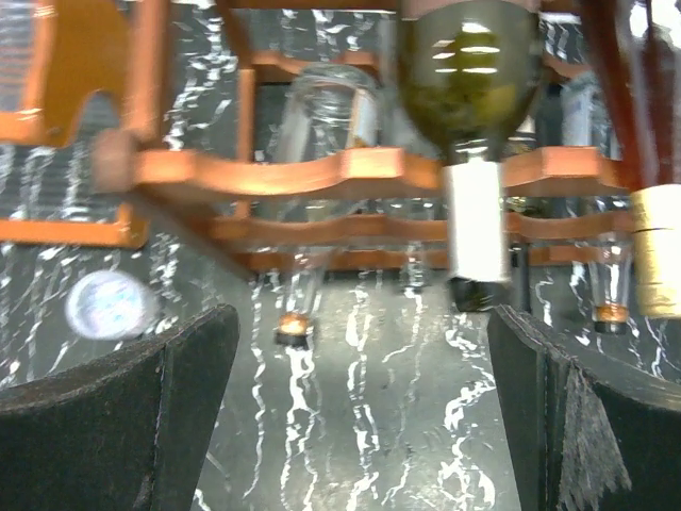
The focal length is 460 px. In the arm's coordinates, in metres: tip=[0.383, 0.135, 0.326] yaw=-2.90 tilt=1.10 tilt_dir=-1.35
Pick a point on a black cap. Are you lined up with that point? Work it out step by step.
Black cap: at (476, 295)
Where the gripper would land, going straight down: (365, 349)
Error right in the image ≈ 0.050 m
Error up in the image ≈ 0.014 m
Image right, in the arm's axes = (cos(yaw), sin(yaw)) = (cos(-2.90), sin(-2.90)) = (-0.971, -0.239)
Image up, in the arm's axes = (-sin(yaw), cos(yaw)) = (0.239, -0.971)
Move = error right × image right + error up × image up = 0.050 × (-0.971, -0.239) + 0.014 × (0.239, -0.971) = (-0.045, -0.026) m
New position = tip + move = (0.383, 0.135) + (-0.045, -0.026) = (0.338, 0.109) m
Length of the move = √((-0.045)² + (-0.026)²) = 0.052 m
Lined up (within 0.02 m)? 0.052 ≥ 0.02, so no
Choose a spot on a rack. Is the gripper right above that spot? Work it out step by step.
Rack: at (176, 183)
Where the gripper would land, going straight down: (365, 349)
Error right in the image ≈ -0.084 m
Error up in the image ≈ 0.064 m
Image right, in the arm's axes = (cos(yaw), sin(yaw)) = (cos(-2.90), sin(-2.90)) = (-0.971, -0.239)
Image up, in the arm's axes = (-sin(yaw), cos(yaw)) = (0.239, -0.971)
Move = error right × image right + error up × image up = -0.084 × (-0.971, -0.239) + 0.064 × (0.239, -0.971) = (0.097, -0.042) m
New position = tip + move = (0.383, 0.135) + (0.097, -0.042) = (0.480, 0.093) m
Length of the move = √(0.097² + (-0.042)²) = 0.106 m
Lined up (within 0.02 m)? 0.106 ≥ 0.02, so no
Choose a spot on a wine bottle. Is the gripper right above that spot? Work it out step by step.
Wine bottle: at (470, 48)
Where the gripper would land, going straight down: (365, 349)
Error right in the image ≈ 0.045 m
Error up in the image ≈ 0.118 m
Image right, in the arm's axes = (cos(yaw), sin(yaw)) = (cos(-2.90), sin(-2.90)) = (-0.971, -0.239)
Image up, in the arm's axes = (-sin(yaw), cos(yaw)) = (0.239, -0.971)
Move = error right × image right + error up × image up = 0.045 × (-0.971, -0.239) + 0.118 × (0.239, -0.971) = (-0.015, -0.125) m
New position = tip + move = (0.383, 0.135) + (-0.015, -0.125) = (0.368, 0.010) m
Length of the move = √((-0.015)² + (-0.125)²) = 0.126 m
Lined up (within 0.02 m)? 0.126 ≥ 0.02, so no
